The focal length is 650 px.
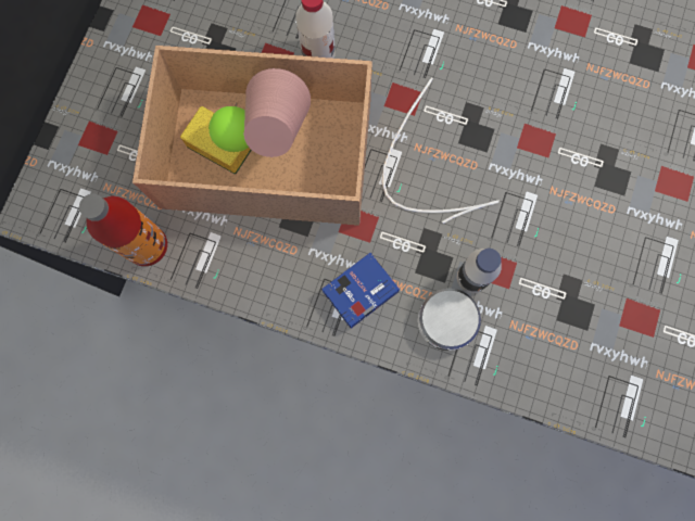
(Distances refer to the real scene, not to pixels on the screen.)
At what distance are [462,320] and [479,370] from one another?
0.080 meters

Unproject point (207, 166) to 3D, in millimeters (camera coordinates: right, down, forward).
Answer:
(-211, -142, 982)

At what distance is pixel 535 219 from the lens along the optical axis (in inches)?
37.72

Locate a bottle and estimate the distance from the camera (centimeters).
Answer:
(315, 29), 91.3 centimeters

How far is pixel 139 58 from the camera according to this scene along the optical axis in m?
1.025

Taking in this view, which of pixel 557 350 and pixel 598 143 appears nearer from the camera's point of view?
pixel 557 350

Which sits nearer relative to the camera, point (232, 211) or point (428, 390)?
point (232, 211)

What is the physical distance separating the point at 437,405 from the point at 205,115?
97.4 cm

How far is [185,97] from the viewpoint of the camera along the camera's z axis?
1.006 meters

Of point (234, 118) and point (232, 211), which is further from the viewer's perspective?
point (232, 211)

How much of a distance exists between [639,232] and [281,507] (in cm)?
106.5

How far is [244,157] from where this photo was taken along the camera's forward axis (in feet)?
3.207

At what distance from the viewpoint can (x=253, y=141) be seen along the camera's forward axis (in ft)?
2.761

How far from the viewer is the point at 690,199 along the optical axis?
37.81 inches

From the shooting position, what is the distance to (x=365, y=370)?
5.363 feet

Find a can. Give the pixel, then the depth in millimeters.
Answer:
(449, 319), 894 millimeters

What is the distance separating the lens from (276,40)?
1.027 meters

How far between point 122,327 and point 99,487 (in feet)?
1.293

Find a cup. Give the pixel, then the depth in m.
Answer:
[275,111], 0.820 m

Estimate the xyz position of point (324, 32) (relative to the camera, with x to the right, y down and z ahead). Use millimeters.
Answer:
(-33, -325, 922)
